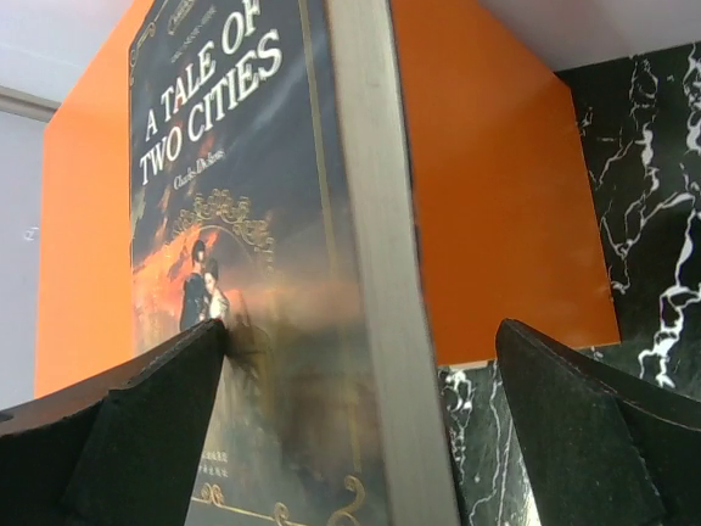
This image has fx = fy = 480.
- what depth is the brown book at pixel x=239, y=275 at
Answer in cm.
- 15.0 centimeters.
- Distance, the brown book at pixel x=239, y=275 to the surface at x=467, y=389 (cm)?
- 40.1 centimeters.
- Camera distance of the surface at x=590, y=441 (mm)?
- 87 millimeters.
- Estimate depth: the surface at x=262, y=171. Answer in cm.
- 14.3 centimeters.
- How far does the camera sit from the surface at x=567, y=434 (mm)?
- 97 millimeters.
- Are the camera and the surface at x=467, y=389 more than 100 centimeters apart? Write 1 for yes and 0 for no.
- 0
